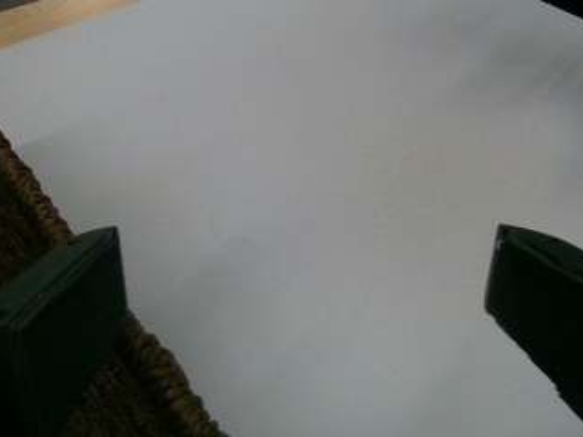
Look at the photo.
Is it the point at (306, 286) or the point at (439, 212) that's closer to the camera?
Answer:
The point at (306, 286)
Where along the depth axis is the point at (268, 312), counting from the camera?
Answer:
23.2 cm
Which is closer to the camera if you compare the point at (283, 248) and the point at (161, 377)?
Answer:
The point at (161, 377)
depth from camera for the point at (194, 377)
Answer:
20.4 cm
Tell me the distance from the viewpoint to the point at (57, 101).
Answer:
30.5 cm
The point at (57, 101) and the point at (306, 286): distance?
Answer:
24.8 cm
